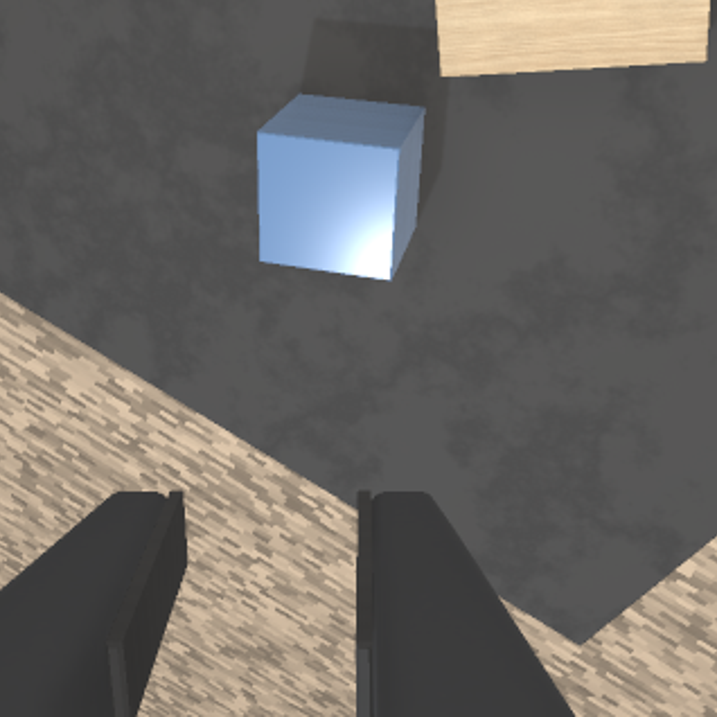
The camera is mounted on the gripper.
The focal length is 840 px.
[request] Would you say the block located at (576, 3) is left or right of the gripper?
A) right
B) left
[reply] A
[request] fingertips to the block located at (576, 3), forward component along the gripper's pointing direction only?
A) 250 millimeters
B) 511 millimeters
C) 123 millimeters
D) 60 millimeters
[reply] A
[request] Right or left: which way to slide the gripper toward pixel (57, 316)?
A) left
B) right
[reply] A
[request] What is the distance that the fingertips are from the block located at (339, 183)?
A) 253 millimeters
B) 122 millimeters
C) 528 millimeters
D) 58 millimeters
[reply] A
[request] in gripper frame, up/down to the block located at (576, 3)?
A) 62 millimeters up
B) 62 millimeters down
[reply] A
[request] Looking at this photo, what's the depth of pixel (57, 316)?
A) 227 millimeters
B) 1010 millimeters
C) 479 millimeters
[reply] C
